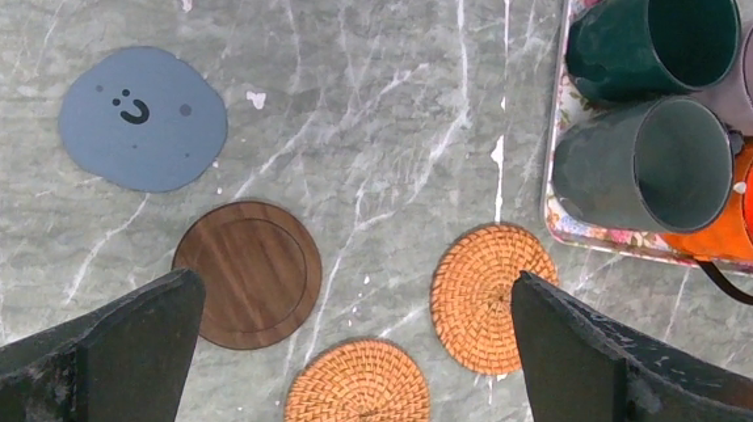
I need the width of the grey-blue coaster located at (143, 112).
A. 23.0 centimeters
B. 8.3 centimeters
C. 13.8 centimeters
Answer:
B.
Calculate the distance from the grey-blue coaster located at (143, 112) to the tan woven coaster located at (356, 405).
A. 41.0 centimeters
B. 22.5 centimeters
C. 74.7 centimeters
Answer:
B.
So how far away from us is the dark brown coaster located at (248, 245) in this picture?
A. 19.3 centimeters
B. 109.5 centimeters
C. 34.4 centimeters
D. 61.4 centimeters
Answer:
C.
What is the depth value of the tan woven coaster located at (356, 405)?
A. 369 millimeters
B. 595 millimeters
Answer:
A.
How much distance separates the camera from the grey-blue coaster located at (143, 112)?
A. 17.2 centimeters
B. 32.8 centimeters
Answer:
B.
